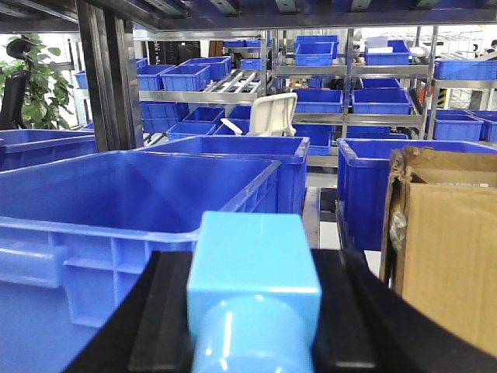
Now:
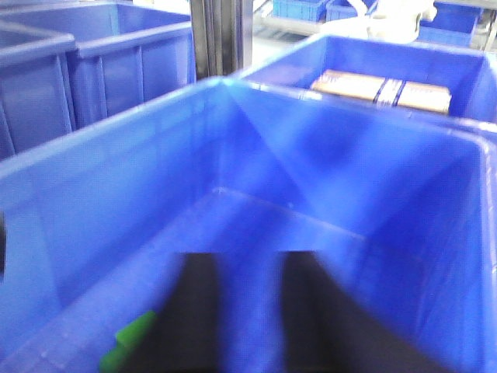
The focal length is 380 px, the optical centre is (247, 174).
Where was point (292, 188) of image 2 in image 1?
[177, 219]
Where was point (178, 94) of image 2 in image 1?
[88, 156]
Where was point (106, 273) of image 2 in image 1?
hidden
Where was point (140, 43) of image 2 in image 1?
[54, 144]
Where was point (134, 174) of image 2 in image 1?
[60, 202]
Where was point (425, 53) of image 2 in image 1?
[266, 140]
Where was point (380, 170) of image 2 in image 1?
[229, 191]
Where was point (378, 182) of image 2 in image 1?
[229, 199]
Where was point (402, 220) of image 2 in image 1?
hidden
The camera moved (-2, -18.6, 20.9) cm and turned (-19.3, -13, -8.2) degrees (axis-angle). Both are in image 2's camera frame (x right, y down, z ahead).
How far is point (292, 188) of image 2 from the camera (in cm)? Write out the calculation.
Match in image 1: (177, 219)
Lens distortion: small
With the camera's turn undone = (177, 219) rotated by (19.3, 13, 8.2) degrees = (268, 85)
Parallax in y = 85 - 188 = -103 px
Pixels from centre = 85 - 174 = -89 px
Depth = (focal length · move down - pixels from centre · move ahead) / parallax = (380 · (-18.6) - (-89) · 20.9) / (-103) = (-7068 - (-1860.1)) / (-103) = -5207.9 / (-103) = 50.6 cm
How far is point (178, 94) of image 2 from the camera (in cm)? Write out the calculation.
Match in image 1: (88, 156)
Lens distortion: small
With the camera's turn undone = (88, 156) rotated by (19.3, 13, 8.2) degrees = (187, 9)
Parallax in y = 9 - 94 = -85 px
Pixels from centre = 9 - 174 = -165 px
Depth = (focal length · move down - pixels from centre · move ahead) / parallax = (380 · (-18.6) - (-165) · 20.9) / (-85) = (-7068 - (-3448.5)) / (-85) = -3619.5 / (-85) = 42.6 cm
